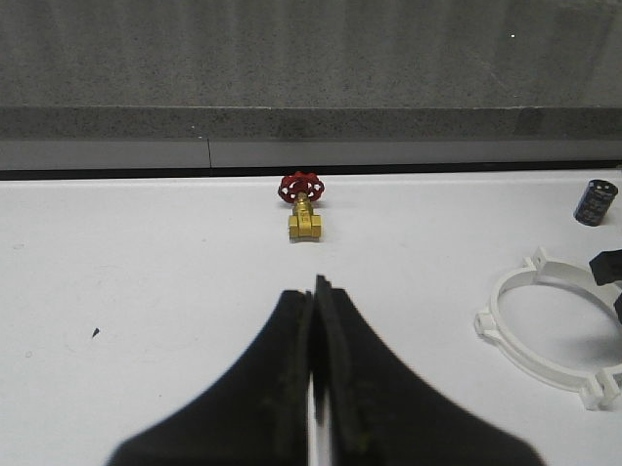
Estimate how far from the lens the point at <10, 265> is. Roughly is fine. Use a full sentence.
The z-distance from the camera to the point at <10, 265> is 47 cm.
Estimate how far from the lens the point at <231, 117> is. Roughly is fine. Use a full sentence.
The z-distance from the camera to the point at <231, 117> is 53 cm.
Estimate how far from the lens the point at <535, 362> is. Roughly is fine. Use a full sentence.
The z-distance from the camera to the point at <535, 362> is 39 cm.
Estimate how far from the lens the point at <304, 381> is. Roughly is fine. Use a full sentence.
The z-distance from the camera to the point at <304, 381> is 8 cm.
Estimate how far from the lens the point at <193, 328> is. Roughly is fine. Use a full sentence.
The z-distance from the camera to the point at <193, 328> is 42 cm.
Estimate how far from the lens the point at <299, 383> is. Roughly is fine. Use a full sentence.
The z-distance from the camera to the point at <299, 383> is 8 cm.
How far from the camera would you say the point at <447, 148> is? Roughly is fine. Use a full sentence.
The depth at the point at <447, 148> is 60 cm.
